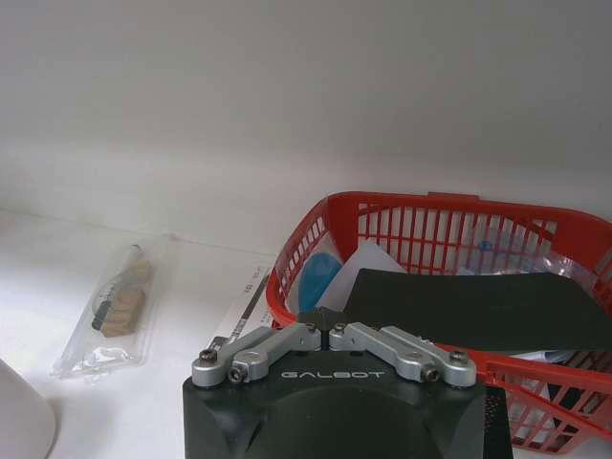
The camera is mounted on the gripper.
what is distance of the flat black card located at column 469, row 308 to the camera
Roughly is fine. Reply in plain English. I'd say 294 millimeters.
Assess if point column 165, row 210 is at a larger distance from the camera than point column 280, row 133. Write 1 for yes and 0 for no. 1
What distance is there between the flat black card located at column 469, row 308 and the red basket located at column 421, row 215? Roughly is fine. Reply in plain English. approx 103 millimeters
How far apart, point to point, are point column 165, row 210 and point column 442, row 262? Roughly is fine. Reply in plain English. Estimated: 358 millimeters.
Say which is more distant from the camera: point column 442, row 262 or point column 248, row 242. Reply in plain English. Point column 248, row 242 is farther.
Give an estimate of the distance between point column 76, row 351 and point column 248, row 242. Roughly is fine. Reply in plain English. They're about 221 millimeters apart.
